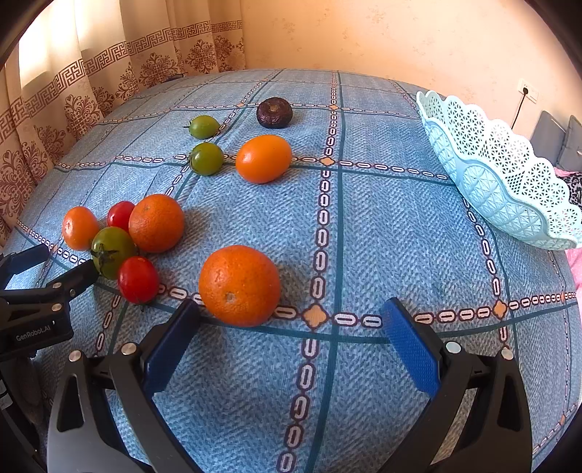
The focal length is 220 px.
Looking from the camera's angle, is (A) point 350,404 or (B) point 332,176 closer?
(A) point 350,404

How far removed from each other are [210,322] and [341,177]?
13.8cm

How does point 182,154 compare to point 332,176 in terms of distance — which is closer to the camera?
point 332,176

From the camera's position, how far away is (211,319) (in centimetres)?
10.8

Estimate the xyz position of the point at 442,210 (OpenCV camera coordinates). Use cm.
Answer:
(12.0, -2.2, 14.4)

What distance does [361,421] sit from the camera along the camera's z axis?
7.4 centimetres

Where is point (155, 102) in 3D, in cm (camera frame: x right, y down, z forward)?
(-25.5, -26.3, 31.5)

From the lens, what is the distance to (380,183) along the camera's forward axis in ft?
0.54

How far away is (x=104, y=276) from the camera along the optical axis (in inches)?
4.17

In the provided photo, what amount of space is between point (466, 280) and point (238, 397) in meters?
0.15

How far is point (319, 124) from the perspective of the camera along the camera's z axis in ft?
0.73

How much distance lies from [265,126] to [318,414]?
24.7cm

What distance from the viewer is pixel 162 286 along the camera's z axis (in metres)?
0.12

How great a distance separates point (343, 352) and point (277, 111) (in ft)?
0.73

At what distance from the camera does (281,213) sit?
0.489 ft

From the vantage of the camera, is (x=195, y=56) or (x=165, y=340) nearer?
(x=165, y=340)

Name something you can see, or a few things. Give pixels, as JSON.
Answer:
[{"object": "wall socket", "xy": [527, 91]}]

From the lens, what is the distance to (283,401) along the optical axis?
83mm
